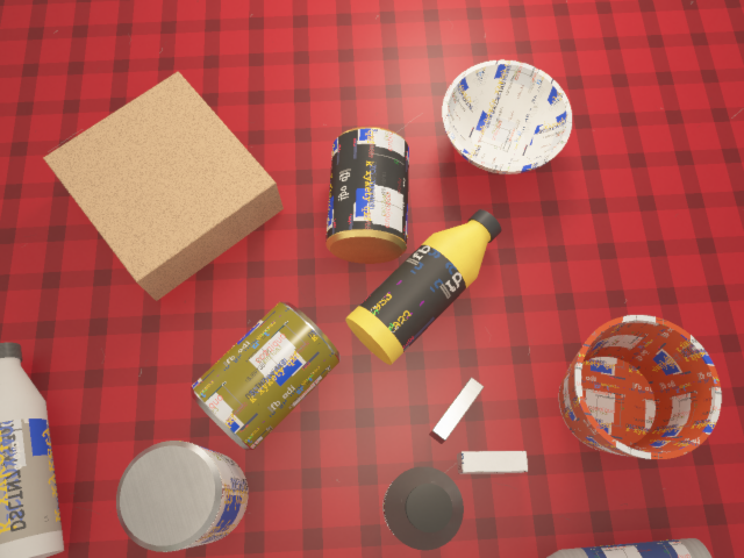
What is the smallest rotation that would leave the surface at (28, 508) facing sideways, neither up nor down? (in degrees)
50
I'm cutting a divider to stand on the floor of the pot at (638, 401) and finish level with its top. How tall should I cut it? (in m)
0.083
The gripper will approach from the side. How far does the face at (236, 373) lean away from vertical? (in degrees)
76
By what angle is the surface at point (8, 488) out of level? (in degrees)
16
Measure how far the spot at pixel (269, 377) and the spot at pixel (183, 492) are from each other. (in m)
0.108
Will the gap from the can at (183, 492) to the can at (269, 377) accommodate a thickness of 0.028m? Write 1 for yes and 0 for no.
0
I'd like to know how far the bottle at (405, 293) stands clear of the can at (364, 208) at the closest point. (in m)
0.006
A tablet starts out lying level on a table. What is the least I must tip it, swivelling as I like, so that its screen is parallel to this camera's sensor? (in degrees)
19
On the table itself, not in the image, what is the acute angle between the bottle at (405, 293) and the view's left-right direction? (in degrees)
46
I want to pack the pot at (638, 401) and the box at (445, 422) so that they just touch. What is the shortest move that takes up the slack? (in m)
0.067
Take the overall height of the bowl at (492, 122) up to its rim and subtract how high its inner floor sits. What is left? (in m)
0.045
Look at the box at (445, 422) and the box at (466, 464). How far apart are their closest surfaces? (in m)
0.016
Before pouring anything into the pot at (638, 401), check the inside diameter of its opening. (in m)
0.102
